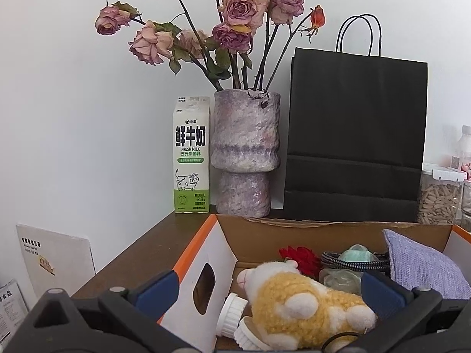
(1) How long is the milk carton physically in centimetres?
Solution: 23.8
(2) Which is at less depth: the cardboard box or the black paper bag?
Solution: cardboard box
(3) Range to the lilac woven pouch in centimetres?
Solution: 23.3
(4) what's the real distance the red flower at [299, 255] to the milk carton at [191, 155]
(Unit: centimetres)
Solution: 33.4
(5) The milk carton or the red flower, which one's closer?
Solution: red flower
